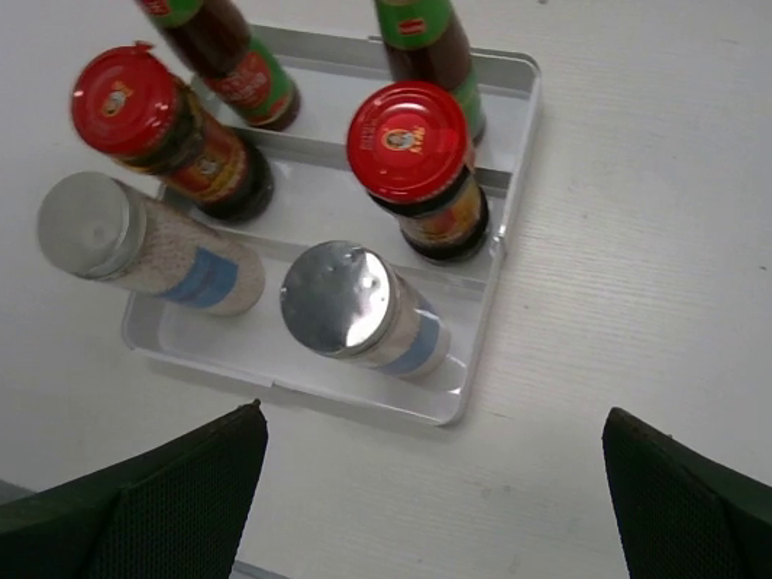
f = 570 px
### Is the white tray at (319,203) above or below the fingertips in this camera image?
Above.

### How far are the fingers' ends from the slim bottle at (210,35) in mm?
Approx. 332 mm.

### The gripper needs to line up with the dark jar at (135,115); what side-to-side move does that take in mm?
181 mm left.

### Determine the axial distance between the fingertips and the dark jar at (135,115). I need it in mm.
Approx. 230 mm.

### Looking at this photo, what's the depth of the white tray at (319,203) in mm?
Approx. 448 mm.

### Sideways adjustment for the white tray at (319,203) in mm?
104 mm left.

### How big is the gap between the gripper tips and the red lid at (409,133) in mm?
Approx. 198 mm.

